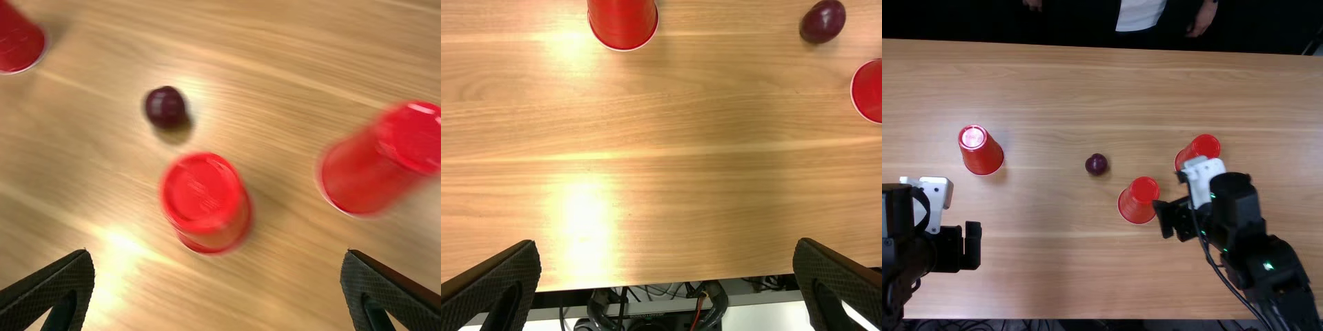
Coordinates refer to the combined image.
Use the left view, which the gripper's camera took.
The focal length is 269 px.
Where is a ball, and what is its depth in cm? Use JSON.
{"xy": [166, 105], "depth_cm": 30.7}
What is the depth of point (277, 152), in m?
0.326
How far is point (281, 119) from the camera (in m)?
0.339
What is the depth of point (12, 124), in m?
0.362
